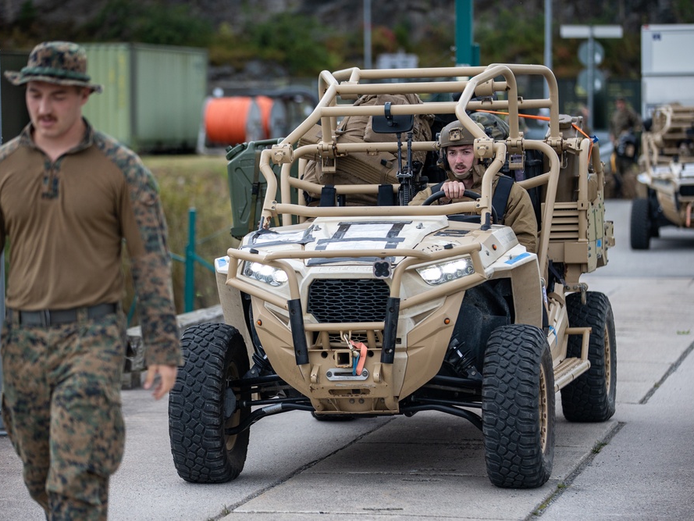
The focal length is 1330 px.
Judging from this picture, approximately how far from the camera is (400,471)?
7.25m

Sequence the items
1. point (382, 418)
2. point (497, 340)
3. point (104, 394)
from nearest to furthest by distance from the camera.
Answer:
1. point (104, 394)
2. point (497, 340)
3. point (382, 418)

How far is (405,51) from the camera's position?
58785 mm

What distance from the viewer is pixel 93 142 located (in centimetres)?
474

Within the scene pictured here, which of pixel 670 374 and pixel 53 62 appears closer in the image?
pixel 53 62

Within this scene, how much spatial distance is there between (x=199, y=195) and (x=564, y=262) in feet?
31.2

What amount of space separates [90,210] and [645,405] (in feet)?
18.0

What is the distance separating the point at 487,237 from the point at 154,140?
29546 millimetres

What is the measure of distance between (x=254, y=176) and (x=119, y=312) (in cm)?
438

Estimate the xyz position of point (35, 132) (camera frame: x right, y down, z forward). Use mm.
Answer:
(-1113, -458, 4760)

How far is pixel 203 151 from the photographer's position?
3784cm

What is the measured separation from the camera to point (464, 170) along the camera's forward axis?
7669mm

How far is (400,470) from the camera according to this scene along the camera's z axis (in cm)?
727

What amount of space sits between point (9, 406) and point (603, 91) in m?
34.3

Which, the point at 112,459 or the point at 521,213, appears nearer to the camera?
the point at 112,459

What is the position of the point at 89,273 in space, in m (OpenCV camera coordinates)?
(-0.90, 0.05, 4.67)

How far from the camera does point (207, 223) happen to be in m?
16.0

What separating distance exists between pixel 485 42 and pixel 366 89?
48127 millimetres

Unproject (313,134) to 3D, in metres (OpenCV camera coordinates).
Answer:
(-0.22, -0.83, 8.78)

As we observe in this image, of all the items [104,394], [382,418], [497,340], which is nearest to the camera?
[104,394]

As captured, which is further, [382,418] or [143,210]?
[382,418]

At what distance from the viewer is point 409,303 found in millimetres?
6411

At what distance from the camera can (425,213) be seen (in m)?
7.20
